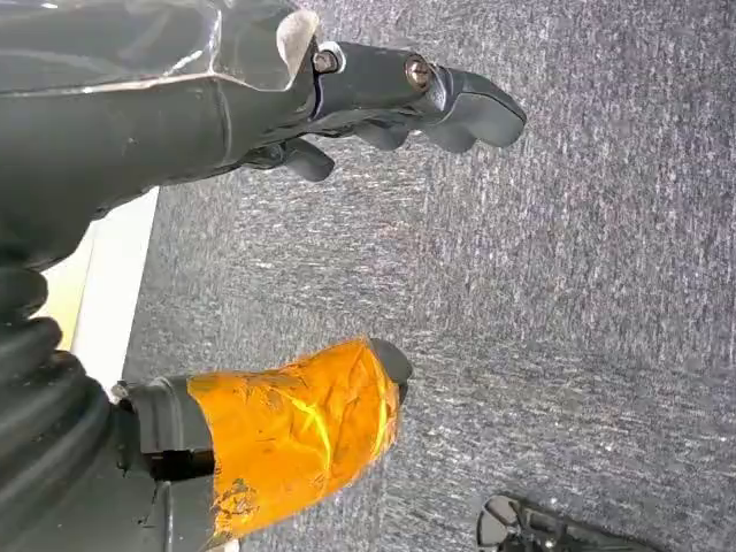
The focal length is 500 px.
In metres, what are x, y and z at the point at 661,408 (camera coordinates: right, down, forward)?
(0.240, 0.109, 0.386)

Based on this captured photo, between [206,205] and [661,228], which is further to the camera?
[206,205]

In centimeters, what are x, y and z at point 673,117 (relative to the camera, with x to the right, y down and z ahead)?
(25.3, -13.1, 39.4)

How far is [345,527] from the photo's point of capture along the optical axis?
59.0cm

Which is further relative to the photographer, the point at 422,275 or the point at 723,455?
the point at 422,275

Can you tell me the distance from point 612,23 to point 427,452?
0.453 m

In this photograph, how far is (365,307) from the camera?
58.8 cm

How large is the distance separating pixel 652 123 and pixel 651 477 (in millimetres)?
296

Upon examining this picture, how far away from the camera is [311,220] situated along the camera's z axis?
65.5 centimetres

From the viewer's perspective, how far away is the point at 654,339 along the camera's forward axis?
39.3 centimetres

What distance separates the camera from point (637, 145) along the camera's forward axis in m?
0.410

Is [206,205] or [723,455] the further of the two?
[206,205]

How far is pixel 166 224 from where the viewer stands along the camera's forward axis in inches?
34.59

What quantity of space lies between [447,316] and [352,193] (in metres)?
0.201

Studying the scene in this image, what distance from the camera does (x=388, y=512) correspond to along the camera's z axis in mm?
553

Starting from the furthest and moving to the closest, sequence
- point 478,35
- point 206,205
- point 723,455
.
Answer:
point 206,205 > point 478,35 > point 723,455

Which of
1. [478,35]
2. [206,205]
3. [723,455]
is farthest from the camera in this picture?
[206,205]

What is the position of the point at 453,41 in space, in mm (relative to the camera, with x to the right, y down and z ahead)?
(93, -253, 534)

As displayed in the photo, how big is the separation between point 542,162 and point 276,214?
1.233 ft

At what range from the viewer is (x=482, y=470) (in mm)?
482

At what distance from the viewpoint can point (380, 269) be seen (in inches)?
22.76

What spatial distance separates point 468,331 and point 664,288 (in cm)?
18.5

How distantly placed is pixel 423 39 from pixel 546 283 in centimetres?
31.2
